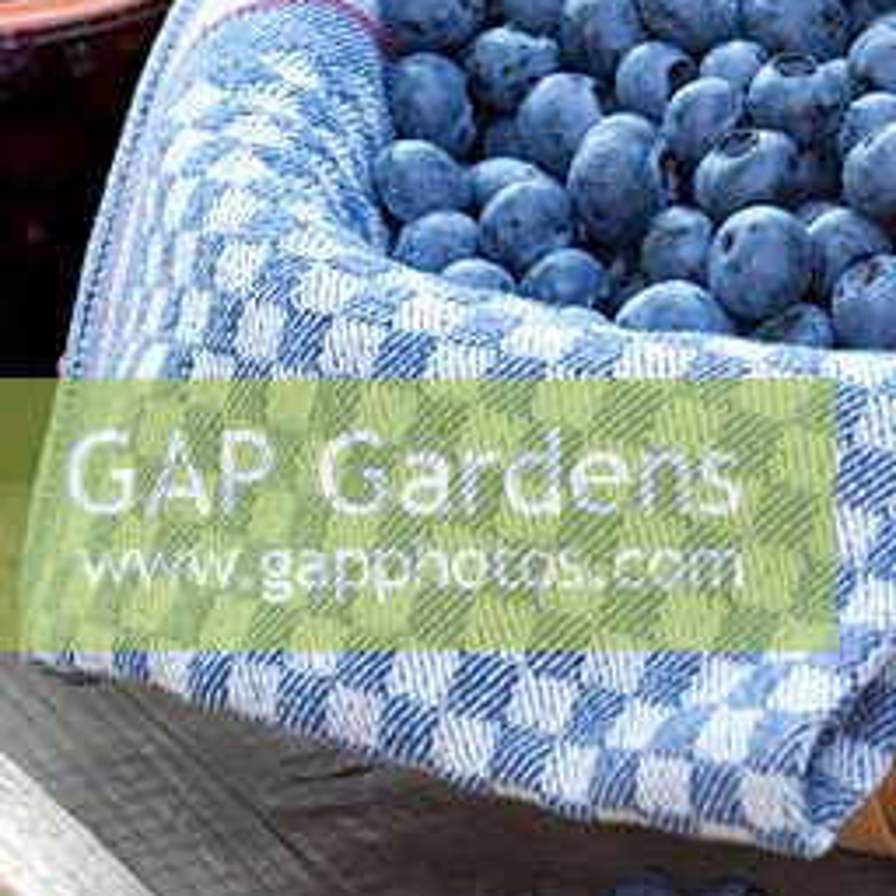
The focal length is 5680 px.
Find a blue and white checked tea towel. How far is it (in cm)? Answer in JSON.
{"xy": [337, 306], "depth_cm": 79.0}
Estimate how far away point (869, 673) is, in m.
0.763
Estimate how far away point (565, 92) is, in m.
0.837
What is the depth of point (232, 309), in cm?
79.5
